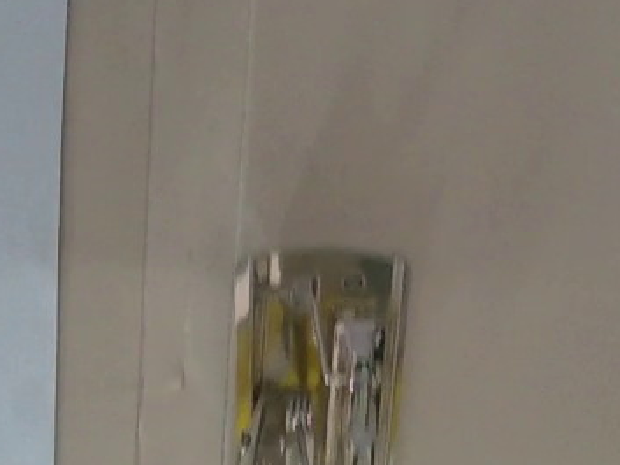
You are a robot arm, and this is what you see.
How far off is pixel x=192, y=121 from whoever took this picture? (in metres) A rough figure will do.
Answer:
roughly 0.15 metres
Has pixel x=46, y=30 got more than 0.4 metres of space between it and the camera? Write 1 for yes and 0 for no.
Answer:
0
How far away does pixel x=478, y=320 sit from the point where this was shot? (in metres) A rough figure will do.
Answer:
roughly 0.15 metres
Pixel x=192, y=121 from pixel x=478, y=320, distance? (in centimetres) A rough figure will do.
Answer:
roughly 8 centimetres
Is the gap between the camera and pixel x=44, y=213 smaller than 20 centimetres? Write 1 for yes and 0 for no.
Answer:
1
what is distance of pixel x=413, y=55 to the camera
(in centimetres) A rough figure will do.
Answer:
roughly 15 centimetres
